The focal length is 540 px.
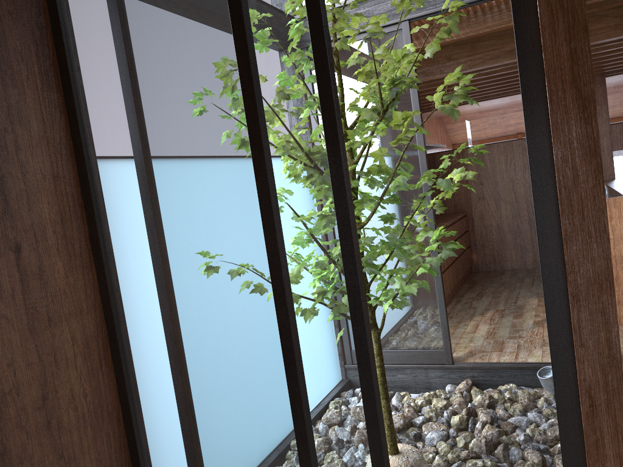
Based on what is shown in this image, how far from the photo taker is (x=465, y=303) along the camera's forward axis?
5.25 meters

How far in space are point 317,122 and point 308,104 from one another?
0.06 meters

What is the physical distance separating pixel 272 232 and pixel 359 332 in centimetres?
40

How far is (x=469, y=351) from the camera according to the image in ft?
12.6

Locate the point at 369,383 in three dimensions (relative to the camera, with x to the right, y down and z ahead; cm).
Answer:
(15, 45, 164)

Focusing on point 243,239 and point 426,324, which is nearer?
point 243,239

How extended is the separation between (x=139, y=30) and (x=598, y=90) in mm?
5636

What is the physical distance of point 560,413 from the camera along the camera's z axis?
1.41 m

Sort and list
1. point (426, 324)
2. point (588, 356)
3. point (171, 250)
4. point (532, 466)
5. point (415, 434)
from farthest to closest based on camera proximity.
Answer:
point (426, 324) > point (415, 434) > point (532, 466) > point (171, 250) > point (588, 356)

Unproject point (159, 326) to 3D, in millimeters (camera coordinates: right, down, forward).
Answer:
(-566, 318, 1902)

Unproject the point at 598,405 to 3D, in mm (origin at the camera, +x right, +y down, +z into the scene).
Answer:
(682, 414, 1322)

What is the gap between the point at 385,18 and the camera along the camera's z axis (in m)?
2.07

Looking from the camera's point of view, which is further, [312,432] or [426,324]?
[426,324]

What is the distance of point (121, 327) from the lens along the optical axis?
1.98m

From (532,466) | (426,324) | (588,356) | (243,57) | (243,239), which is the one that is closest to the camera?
(588,356)

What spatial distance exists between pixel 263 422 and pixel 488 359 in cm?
229

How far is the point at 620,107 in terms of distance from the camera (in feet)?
19.5

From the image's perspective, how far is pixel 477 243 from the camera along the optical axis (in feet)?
22.0

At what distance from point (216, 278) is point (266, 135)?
0.50 metres

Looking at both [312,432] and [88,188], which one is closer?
[312,432]

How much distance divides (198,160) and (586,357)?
125 cm

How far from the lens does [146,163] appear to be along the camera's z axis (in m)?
1.83

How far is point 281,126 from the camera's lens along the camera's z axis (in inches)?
65.2
